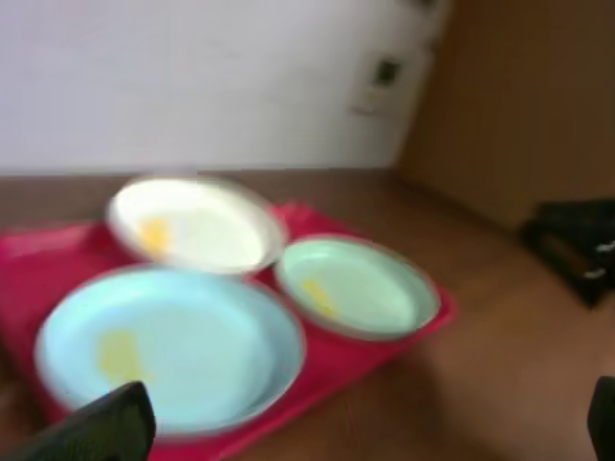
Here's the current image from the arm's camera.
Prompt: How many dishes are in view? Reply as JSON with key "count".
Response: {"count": 3}

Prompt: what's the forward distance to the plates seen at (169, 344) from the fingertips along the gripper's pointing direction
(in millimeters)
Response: The plates seen at (169, 344): 212 mm.

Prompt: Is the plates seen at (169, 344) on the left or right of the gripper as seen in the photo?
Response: Left, judging by the image.

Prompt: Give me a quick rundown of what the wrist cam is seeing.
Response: The view is blurry and shows pale dishes on a red mat or tray, resting on a brown surface. Each dish has a yellowish patch on it. There's a white wall behind and a black object off to the right.

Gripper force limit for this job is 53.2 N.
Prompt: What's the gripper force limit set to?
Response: 53.2 N

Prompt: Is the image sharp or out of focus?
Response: Out of focus

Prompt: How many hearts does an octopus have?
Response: Three hearts

